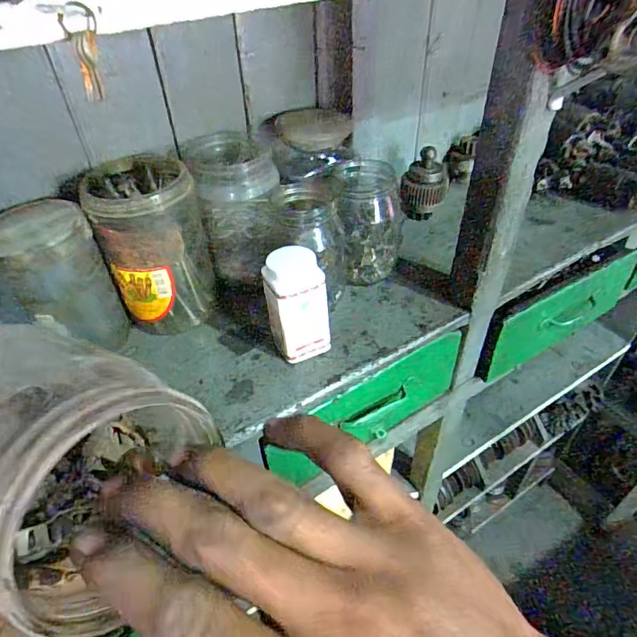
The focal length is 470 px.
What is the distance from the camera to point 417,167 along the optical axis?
63.3cm

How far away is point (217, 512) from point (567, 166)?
2.410 feet

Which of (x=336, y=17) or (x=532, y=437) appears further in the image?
(x=532, y=437)

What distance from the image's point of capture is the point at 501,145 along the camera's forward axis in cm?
39.1

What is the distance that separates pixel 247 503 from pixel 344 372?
0.301 m

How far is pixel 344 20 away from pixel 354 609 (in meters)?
0.531

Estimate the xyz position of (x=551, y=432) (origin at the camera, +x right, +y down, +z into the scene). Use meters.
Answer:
(0.621, 0.305, 1.244)

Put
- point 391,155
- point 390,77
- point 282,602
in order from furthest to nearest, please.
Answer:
point 391,155 → point 390,77 → point 282,602

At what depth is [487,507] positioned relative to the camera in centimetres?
142.4

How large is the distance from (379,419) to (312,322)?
0.154 metres

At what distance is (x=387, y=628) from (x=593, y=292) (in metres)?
0.622

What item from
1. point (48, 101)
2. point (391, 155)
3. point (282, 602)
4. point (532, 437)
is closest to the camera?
point (282, 602)

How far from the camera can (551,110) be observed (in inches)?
14.37

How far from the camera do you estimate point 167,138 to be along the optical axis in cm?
48.3

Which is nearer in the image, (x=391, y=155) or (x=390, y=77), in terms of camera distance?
(x=390, y=77)

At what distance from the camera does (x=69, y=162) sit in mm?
443

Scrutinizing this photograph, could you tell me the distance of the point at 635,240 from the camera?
662 millimetres

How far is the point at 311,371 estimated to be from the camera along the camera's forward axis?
45.4 cm

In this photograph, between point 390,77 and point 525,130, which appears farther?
point 390,77

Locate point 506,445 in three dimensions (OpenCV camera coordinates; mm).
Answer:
(479, 324, 1189)

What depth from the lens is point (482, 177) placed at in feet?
1.362

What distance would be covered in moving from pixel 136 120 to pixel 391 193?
27.2 centimetres

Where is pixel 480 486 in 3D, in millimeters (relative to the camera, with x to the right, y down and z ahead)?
(397, 412, 1140)
